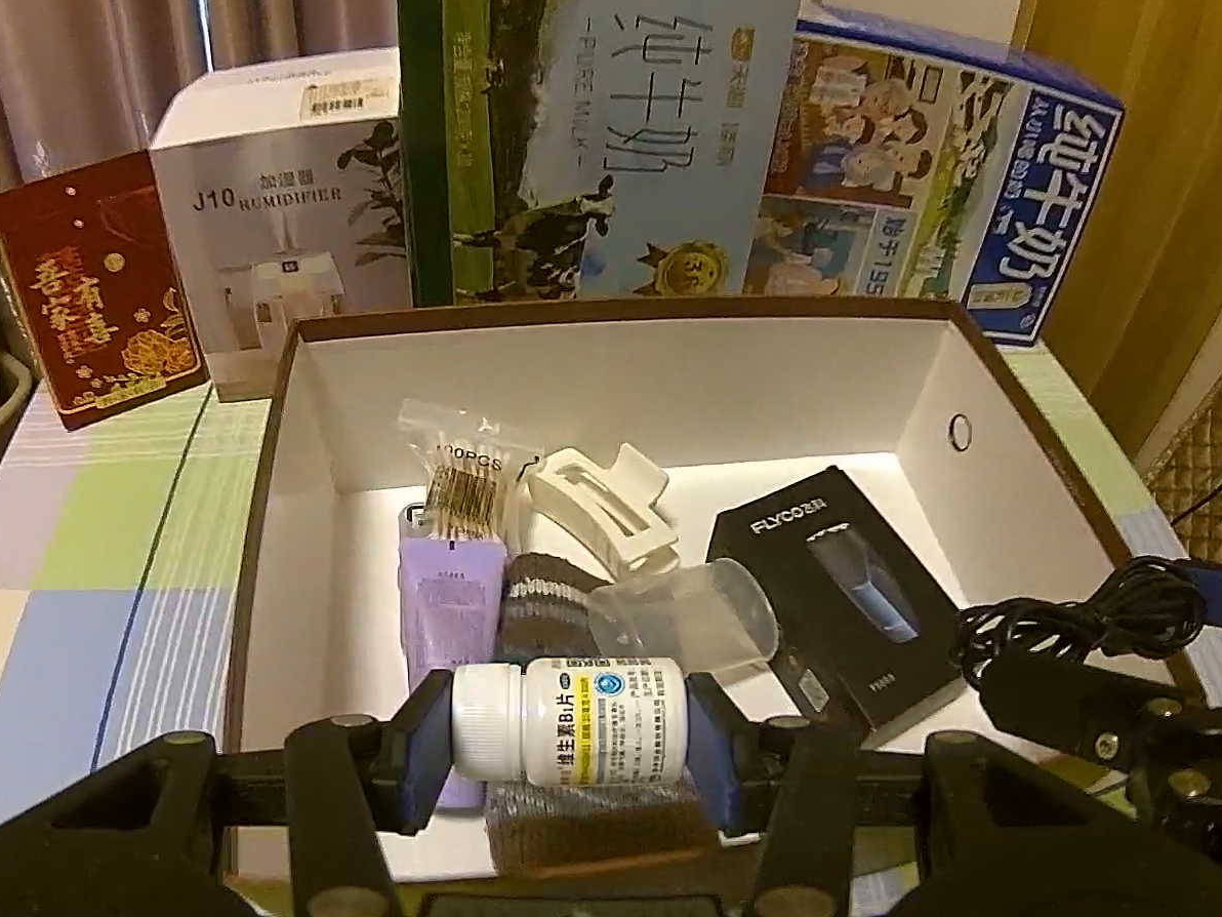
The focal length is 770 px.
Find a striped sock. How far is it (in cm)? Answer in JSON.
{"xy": [542, 606], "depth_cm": 31.6}
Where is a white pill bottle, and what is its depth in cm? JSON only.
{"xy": [568, 721], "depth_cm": 13.8}
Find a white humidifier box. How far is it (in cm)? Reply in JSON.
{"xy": [276, 211], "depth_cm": 36.0}
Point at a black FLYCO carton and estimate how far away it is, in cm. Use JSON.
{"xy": [850, 596], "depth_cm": 32.4}
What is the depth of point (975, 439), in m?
0.363
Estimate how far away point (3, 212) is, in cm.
31.1
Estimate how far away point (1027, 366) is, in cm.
52.7
